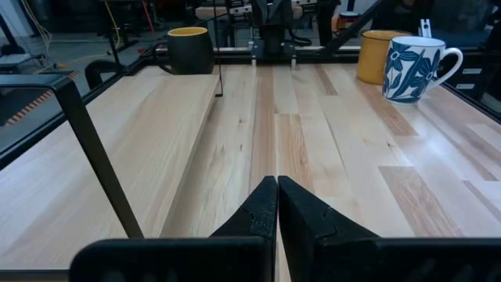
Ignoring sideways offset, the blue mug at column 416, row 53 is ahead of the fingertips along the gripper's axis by 353 mm.
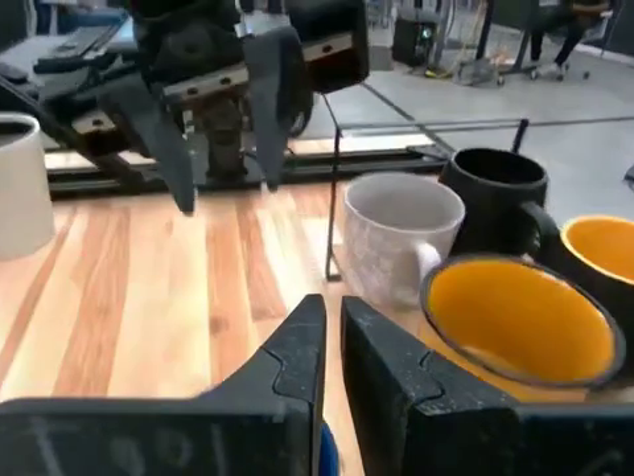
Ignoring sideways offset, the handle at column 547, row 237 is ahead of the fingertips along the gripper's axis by 215 mm.
